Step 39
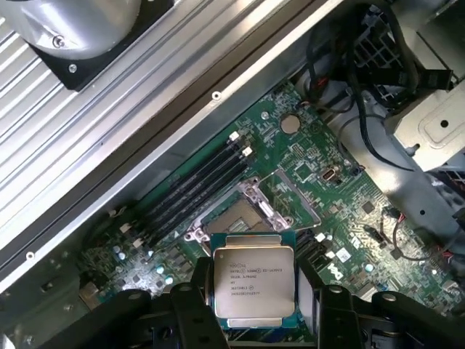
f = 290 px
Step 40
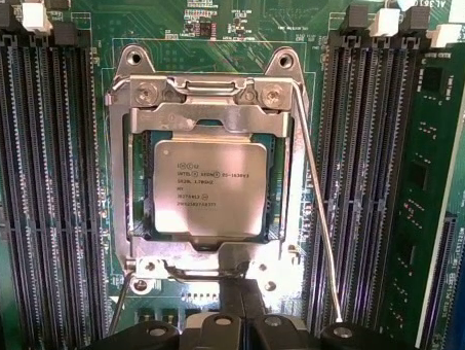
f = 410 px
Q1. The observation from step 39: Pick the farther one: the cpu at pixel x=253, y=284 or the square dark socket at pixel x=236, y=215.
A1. the square dark socket

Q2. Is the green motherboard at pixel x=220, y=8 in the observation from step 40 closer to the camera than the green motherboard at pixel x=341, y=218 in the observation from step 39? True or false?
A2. true

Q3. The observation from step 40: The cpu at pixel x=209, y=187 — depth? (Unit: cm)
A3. approximately 15.9 centimetres

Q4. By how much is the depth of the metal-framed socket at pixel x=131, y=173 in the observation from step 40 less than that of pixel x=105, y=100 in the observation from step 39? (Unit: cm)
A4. 17.6 centimetres

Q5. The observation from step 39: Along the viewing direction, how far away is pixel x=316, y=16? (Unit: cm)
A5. approximately 15.3 centimetres

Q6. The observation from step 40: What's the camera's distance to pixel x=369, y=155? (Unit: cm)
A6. approximately 16.2 centimetres

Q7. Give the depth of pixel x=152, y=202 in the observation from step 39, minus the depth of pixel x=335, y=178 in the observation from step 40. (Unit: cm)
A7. 14.5 centimetres

